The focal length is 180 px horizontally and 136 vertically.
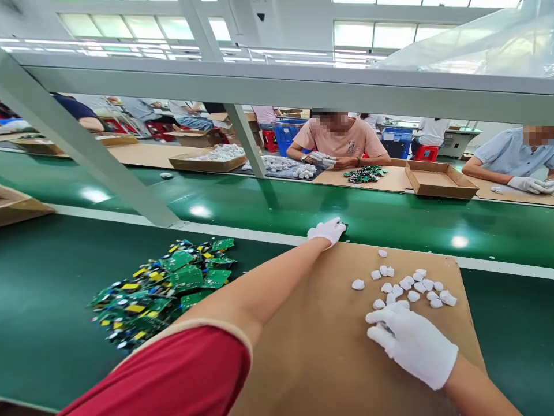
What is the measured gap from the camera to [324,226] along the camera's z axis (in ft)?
1.705

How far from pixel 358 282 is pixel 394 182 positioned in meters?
0.638

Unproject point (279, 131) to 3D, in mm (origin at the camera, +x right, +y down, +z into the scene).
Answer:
(42, -1778, 3532)

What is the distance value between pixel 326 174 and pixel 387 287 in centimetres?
75.8

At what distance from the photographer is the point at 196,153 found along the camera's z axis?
1.346 metres

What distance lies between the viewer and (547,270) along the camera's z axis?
19.5 cm

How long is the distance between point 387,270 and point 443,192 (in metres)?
0.521

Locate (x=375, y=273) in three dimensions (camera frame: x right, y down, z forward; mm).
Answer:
(194, 192, 344)

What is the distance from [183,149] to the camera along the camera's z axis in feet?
4.926

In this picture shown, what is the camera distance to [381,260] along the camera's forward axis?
37.8cm

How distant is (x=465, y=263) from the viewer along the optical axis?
0.288m

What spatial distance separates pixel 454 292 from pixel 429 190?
0.504 m

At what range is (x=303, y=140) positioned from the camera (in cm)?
117.9

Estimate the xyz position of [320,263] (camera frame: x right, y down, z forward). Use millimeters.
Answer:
(92, 175, 434)

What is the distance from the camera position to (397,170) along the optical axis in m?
0.867

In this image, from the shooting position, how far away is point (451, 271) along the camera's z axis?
291 mm
